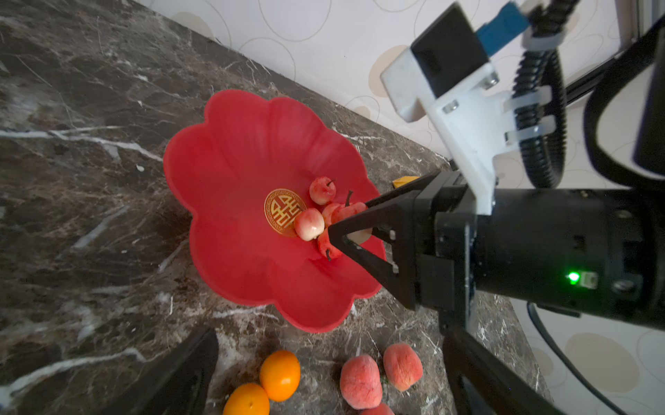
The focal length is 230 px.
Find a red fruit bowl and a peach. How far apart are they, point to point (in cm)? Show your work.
Red fruit bowl: at (243, 163), depth ~ 27.0 cm
Peach: at (361, 388), depth ~ 21.5 cm
Difference across the image ~ 24.2 cm
Depth difference = 27.0 - 21.5 = 5.5 cm
Straight-line distance = sqrt(difference across the image**2 + depth difference**2) = sqrt(24.2**2 + 5.5**2) = 24.8 cm
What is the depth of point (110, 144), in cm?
20.6
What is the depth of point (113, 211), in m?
0.187
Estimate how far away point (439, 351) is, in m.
0.350
